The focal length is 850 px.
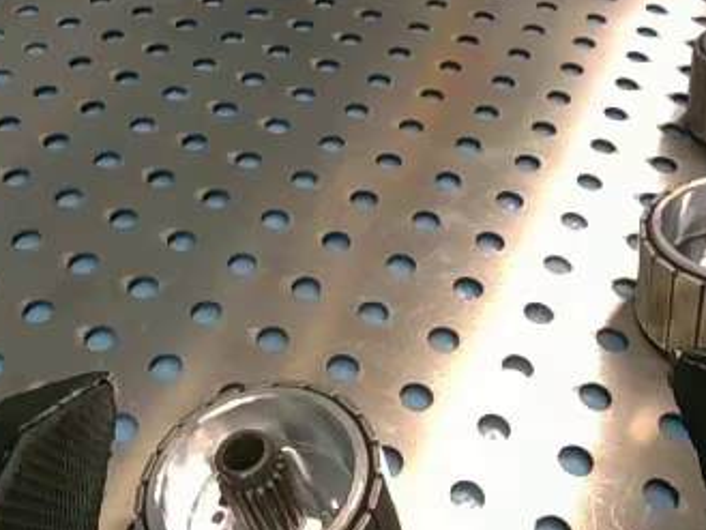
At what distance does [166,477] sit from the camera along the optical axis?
148mm

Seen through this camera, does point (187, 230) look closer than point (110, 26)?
Yes

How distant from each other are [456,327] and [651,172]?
8.9cm

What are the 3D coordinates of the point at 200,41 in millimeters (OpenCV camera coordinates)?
(-56, -81, 305)

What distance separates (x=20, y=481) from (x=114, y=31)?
0.27 metres

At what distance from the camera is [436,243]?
234 millimetres

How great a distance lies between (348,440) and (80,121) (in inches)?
6.76

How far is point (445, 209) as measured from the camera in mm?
244

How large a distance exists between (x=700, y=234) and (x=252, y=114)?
0.14 m

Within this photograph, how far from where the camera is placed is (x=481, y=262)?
0.755 ft

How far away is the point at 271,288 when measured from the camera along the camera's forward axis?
0.22 meters

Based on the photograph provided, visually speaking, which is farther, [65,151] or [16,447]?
[65,151]

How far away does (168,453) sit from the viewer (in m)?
0.15

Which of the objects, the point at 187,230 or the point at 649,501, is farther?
the point at 187,230

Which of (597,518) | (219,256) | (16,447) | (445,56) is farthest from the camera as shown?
(445,56)

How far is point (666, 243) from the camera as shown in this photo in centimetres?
19.5

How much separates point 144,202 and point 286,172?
0.143 feet

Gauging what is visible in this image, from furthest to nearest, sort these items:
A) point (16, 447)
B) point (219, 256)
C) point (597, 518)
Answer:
1. point (219, 256)
2. point (597, 518)
3. point (16, 447)

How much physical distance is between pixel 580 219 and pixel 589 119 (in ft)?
0.16

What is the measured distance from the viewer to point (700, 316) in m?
0.19

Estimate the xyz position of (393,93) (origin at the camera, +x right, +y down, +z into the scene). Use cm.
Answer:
(1.4, -5.7, 28.4)

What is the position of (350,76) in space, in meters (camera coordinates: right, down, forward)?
(-0.001, -0.065, 0.291)

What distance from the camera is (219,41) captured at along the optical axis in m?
0.31
